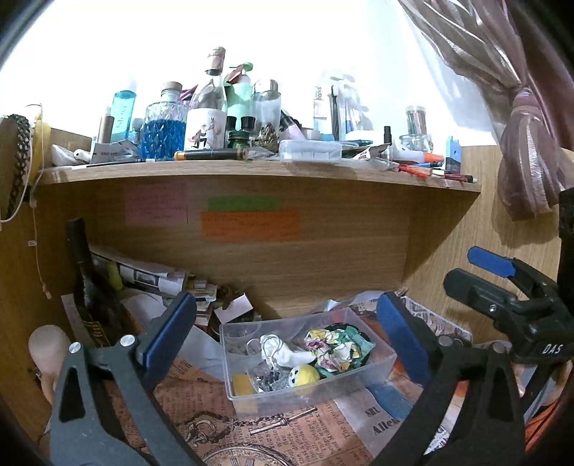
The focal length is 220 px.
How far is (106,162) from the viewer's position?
0.196 metres

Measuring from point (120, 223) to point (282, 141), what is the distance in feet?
1.303

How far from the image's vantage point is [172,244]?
0.414 meters

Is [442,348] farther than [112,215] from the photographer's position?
No

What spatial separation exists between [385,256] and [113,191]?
2.196 feet

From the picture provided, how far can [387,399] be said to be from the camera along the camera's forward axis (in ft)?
0.814

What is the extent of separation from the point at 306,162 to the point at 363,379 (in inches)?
12.57

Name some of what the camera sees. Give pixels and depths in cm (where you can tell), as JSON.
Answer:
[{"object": "curtain", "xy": [527, 153]}, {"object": "floral scrunchie", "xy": [337, 350], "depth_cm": 28.1}, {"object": "wooden shelf", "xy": [250, 172], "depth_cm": 21.5}, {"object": "clear plastic box", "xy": [380, 362]}, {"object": "yellow plush ball", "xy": [305, 375], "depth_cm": 25.4}]

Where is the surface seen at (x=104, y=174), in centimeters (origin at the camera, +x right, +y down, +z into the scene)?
(-20.0, -6.3, 17.5)

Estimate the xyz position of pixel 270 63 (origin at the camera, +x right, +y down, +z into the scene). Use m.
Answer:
(-0.036, -0.376, 0.388)

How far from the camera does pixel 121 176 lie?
0.181 m

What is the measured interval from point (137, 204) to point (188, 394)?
371 mm

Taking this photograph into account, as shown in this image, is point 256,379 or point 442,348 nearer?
point 442,348

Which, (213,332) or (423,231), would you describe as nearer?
(213,332)

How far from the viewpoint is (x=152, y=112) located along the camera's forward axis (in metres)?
0.207

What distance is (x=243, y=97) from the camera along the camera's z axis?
313 millimetres

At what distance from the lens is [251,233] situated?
44.8 cm

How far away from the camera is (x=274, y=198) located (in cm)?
44.3
